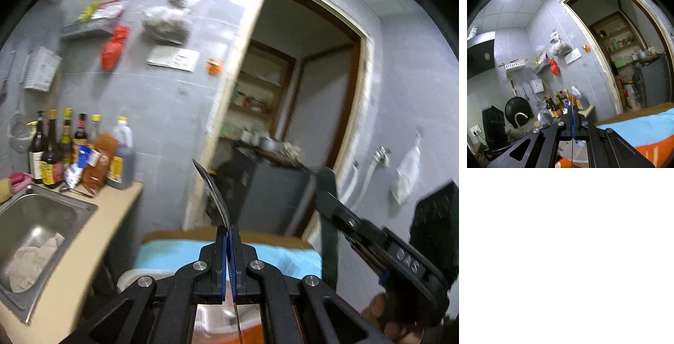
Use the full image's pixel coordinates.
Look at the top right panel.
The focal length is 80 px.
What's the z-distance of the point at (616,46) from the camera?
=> 141.5 cm.
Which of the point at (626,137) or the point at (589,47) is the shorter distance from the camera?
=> The point at (626,137).
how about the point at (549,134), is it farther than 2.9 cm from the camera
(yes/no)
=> Yes.
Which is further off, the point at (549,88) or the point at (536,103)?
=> The point at (549,88).
